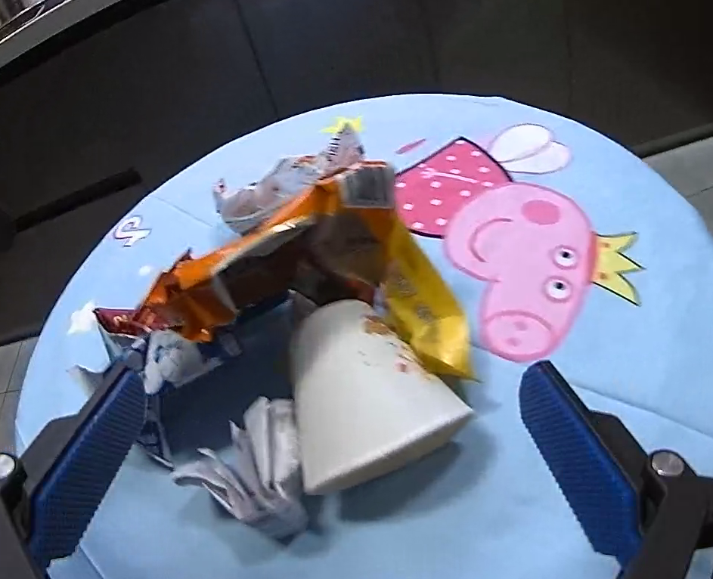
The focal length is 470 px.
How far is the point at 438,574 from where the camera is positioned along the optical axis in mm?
189

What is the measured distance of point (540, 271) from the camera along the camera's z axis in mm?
293

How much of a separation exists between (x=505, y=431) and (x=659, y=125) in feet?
4.206

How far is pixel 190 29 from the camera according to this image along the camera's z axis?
0.730 m

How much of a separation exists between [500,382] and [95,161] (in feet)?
3.168

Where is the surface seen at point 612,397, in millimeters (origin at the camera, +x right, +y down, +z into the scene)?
(140, 62, 223)

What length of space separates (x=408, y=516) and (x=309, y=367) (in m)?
0.092

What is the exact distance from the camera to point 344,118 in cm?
49.0

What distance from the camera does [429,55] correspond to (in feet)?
2.792

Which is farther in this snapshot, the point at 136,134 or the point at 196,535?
the point at 136,134

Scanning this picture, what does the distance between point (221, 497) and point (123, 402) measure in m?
0.129

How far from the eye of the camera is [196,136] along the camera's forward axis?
89.2 cm

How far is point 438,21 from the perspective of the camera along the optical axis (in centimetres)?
79.8

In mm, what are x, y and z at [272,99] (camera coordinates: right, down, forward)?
(-168, -379, 866)

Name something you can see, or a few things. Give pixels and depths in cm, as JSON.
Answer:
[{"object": "tipped white paper cup", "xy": [364, 398], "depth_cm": 20.6}]

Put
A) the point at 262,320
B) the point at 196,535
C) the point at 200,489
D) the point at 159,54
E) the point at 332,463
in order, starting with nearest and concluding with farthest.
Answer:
the point at 332,463, the point at 196,535, the point at 200,489, the point at 262,320, the point at 159,54

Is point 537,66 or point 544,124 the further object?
point 537,66

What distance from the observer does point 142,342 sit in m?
0.263
